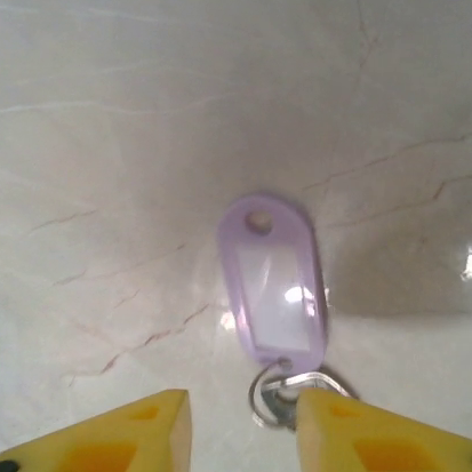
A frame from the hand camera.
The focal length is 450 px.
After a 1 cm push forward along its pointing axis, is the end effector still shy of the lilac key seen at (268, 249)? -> yes
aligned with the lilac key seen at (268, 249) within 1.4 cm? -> no
